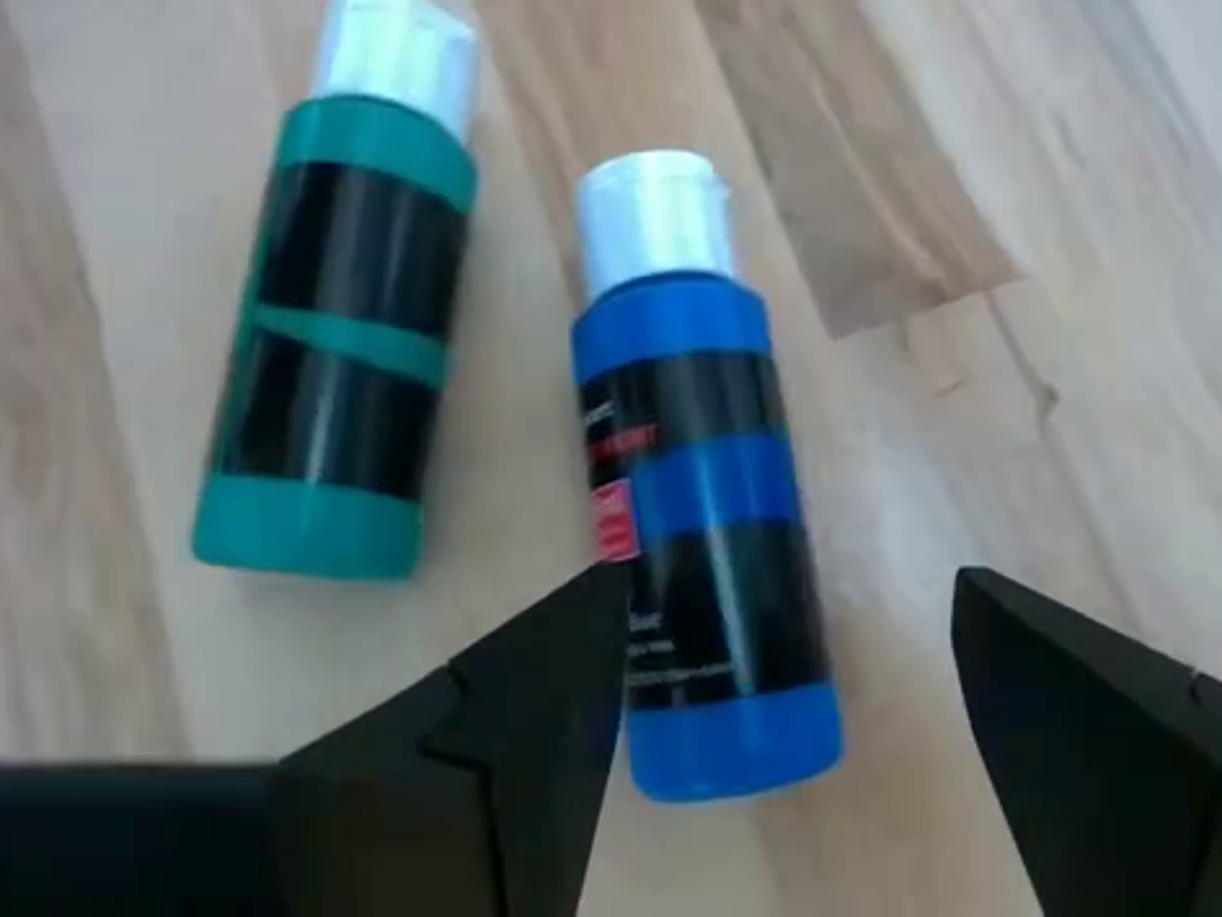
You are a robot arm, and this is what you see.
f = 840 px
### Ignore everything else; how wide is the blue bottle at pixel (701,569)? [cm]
3.1

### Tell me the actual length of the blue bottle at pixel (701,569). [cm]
9.9

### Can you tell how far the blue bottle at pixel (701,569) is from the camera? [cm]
11.9

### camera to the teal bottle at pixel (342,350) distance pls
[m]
0.126

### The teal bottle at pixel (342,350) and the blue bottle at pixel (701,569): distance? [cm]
6.3

